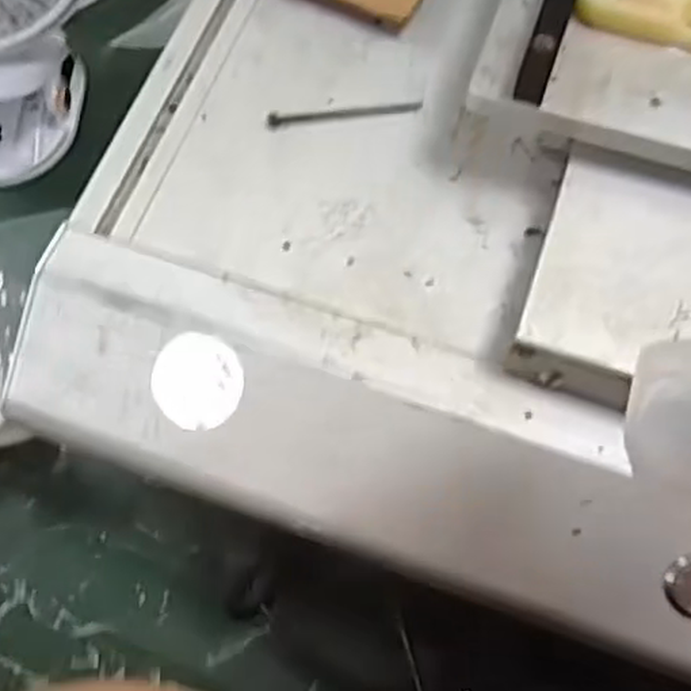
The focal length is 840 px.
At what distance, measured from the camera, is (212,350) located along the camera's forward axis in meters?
0.291

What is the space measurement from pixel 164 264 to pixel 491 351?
0.119 metres

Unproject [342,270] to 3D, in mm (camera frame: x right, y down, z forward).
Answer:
(-2, -27, 299)

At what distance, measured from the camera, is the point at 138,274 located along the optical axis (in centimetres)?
29.7

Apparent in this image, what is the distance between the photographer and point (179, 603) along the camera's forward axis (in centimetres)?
39.3

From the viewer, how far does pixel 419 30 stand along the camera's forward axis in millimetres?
341

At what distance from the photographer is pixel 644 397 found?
0.193m

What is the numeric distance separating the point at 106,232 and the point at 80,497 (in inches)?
6.42

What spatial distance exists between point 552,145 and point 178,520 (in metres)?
0.242

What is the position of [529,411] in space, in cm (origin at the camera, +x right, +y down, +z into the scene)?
(5.9, 2.1, 27.8)

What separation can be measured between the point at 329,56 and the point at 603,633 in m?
0.235

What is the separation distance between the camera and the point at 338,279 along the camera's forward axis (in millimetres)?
297

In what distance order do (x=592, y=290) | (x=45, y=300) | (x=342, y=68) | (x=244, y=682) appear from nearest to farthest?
(x=592, y=290)
(x=45, y=300)
(x=342, y=68)
(x=244, y=682)

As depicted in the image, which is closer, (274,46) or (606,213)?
(606,213)

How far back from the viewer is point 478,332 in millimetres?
290

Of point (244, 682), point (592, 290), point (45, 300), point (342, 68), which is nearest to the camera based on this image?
point (592, 290)

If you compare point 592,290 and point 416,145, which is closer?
point 592,290

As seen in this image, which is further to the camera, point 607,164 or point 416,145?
point 416,145

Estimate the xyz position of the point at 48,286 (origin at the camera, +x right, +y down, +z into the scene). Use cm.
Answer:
(-10.8, -2.2, 30.0)

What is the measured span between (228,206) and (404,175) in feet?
0.220

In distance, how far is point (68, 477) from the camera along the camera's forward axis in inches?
16.38

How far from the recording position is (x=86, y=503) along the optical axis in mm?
411

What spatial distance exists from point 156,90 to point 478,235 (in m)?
0.143
